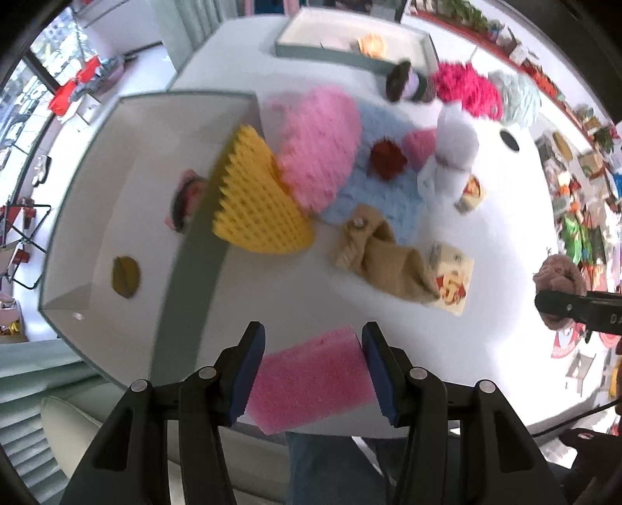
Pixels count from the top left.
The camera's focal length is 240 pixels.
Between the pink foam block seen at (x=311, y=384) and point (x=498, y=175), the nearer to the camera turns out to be the pink foam block seen at (x=311, y=384).
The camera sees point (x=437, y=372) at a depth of 24 cm.
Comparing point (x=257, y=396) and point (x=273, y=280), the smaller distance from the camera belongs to point (x=257, y=396).
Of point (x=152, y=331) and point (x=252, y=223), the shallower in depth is point (x=252, y=223).
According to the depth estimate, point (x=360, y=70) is 30 cm from the camera.
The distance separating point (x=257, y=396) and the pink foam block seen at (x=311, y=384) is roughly 3 cm.
